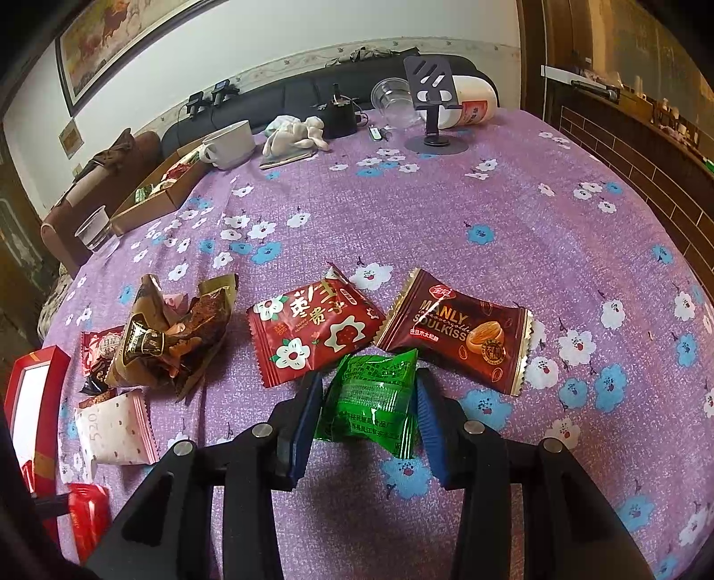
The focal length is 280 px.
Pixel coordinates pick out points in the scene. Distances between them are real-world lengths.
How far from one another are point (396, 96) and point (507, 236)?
31.0 cm

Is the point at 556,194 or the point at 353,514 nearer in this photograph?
the point at 353,514

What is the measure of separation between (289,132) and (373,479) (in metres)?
0.390

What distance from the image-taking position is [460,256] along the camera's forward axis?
6.73 inches

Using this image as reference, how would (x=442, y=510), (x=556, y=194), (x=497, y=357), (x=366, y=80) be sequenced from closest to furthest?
(x=442, y=510)
(x=497, y=357)
(x=556, y=194)
(x=366, y=80)

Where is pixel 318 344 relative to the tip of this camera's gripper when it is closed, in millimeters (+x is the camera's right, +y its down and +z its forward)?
(-23, -19, 1)

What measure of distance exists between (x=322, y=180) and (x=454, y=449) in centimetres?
27.2

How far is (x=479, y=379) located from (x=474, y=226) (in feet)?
0.391

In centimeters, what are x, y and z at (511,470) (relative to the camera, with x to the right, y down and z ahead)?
(4.3, 4.7, 6.1)

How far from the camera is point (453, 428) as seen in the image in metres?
0.076

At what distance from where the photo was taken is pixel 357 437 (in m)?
0.109

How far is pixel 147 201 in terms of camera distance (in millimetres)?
295

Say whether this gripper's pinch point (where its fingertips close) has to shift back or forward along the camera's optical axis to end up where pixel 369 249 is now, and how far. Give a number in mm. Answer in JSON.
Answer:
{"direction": "forward", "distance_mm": 58}

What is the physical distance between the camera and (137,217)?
313mm

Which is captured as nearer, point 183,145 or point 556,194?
point 556,194

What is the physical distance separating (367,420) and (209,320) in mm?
98

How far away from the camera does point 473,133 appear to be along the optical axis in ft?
0.995

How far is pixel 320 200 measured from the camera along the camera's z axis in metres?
0.236

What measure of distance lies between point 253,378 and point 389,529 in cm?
10.3

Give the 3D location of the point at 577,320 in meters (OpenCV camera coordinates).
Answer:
(0.125, 0.008, 0.126)

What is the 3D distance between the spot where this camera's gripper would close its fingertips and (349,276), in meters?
0.072

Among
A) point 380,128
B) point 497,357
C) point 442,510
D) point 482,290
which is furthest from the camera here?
point 380,128

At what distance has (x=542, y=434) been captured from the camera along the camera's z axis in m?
0.097

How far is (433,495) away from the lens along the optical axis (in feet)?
0.301

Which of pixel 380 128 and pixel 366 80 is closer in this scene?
pixel 380 128

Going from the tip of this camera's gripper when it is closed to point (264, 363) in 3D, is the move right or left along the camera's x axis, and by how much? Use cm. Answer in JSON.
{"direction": "left", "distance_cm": 5.1}

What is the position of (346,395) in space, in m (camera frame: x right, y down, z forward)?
(-0.007, 0.036, 0.111)
